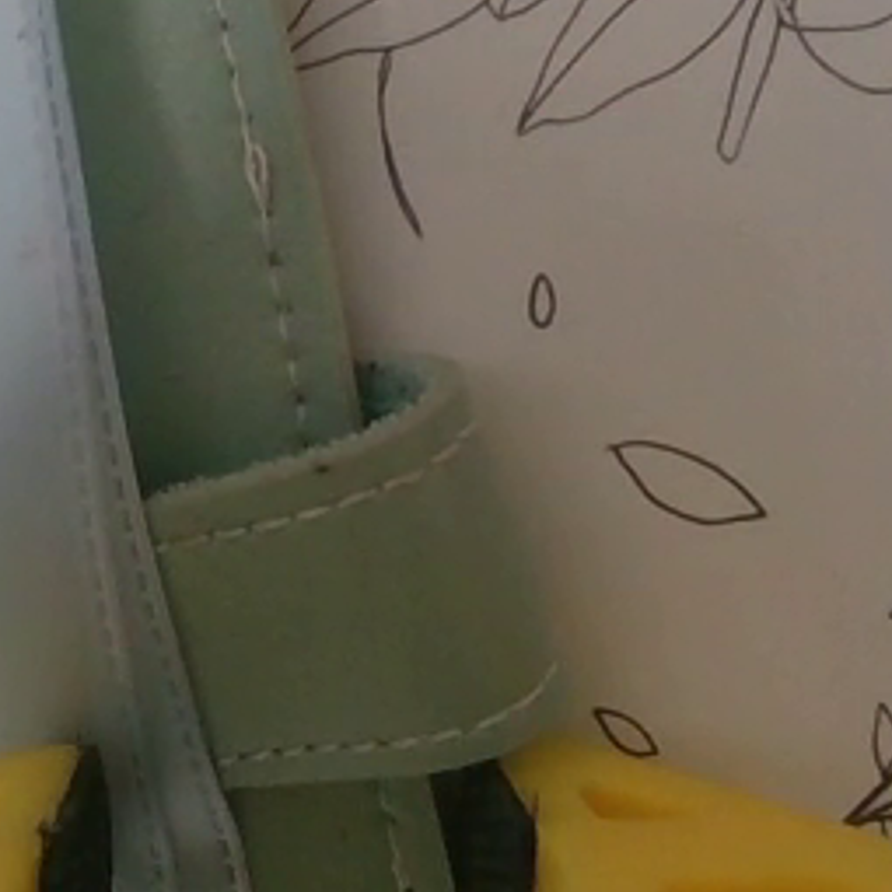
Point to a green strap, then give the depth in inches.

(x=348, y=617), 3.3 inches

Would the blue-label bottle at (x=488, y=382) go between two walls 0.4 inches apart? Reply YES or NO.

no blue-label bottle in view

